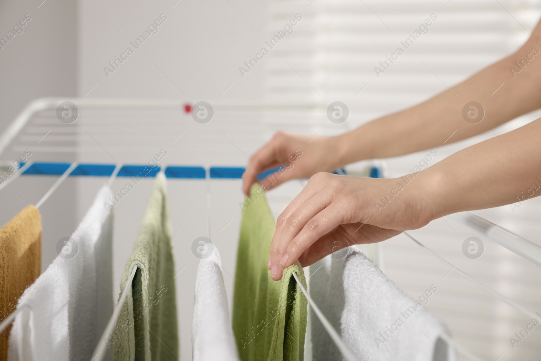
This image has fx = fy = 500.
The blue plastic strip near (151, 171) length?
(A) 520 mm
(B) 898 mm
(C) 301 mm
(A) 520 mm
